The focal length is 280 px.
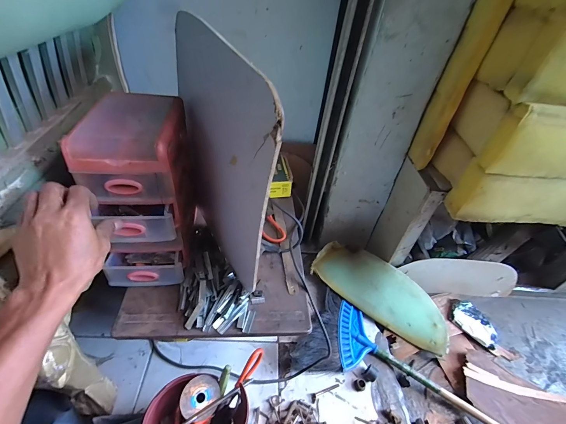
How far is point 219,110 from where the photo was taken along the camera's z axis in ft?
1.743

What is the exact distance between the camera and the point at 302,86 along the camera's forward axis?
726 millimetres

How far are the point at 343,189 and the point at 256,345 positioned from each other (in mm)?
468

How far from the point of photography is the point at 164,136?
39.6 cm

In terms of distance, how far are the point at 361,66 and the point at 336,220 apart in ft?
1.417

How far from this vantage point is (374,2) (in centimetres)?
51.3

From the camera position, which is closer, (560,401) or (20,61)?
(20,61)

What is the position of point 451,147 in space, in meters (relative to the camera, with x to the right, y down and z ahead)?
(0.379, -0.145, 0.627)

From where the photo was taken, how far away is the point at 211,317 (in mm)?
482

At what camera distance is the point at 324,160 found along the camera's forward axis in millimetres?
737

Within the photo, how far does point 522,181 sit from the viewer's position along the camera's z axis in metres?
0.539

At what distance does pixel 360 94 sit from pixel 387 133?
0.119 meters

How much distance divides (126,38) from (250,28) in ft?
0.933

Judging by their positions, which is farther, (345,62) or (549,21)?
(345,62)

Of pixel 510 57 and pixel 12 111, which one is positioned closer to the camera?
pixel 12 111

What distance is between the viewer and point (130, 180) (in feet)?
1.321

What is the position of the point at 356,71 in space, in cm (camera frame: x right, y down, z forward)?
(15.7, -29.9, 59.4)

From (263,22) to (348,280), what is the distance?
694mm

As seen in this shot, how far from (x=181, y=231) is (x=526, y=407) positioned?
0.892 meters

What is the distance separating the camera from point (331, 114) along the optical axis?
25.84 inches

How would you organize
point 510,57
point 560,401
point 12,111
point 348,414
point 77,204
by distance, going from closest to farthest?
1. point 77,204
2. point 12,111
3. point 510,57
4. point 348,414
5. point 560,401

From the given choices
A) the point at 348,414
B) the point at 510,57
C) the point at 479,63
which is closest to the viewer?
the point at 510,57

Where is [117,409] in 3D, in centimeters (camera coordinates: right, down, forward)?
(-33.3, 39.8, 56.1)
